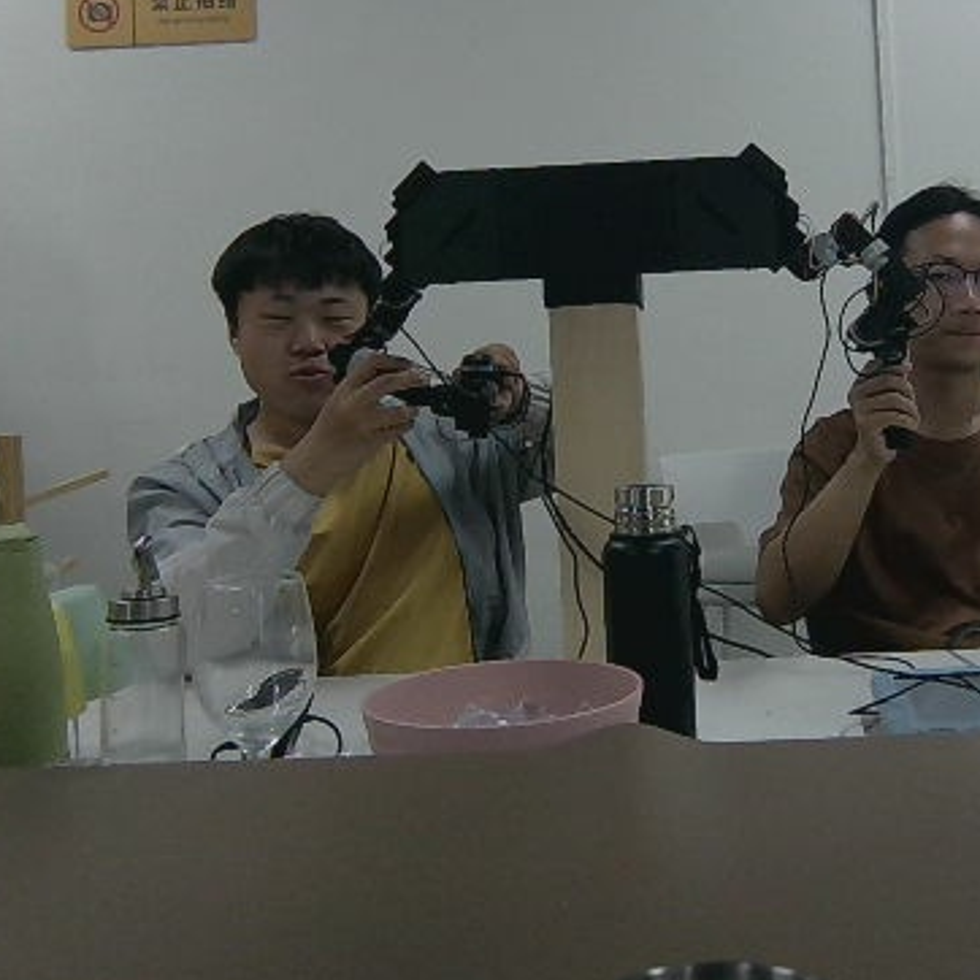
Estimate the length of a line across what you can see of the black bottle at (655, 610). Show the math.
True size ≈ 7.2 cm
Edges: (605, 610), (694, 610)
Size in pixels = 694 - 605 = 89 px
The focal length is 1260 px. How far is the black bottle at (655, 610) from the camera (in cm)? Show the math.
Depth = focal length · true size / size in pixels = 1260 · 7.2 / 89 = 101.9 cm
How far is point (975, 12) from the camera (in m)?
2.65
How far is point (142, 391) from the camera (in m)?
2.66
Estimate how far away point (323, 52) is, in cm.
269.1
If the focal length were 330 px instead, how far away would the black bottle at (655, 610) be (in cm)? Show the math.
Depth = focal length · true size / size in pixels = 330 · 7.2 / 89 = 26.7 cm
